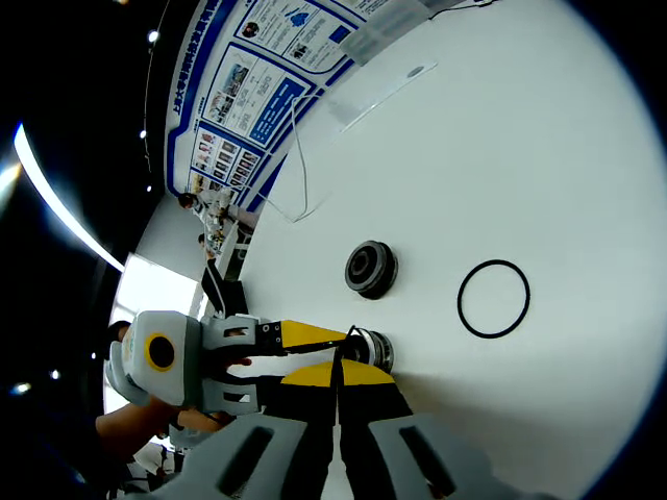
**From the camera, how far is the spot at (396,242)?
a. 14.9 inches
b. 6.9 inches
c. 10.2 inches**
b

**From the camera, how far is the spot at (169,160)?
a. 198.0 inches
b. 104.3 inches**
b

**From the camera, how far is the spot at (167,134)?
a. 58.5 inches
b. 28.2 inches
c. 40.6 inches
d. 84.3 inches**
d

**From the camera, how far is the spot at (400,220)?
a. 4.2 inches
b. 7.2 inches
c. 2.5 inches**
b

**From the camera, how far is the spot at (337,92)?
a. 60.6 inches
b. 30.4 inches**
b

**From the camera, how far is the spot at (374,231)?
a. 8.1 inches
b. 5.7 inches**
a

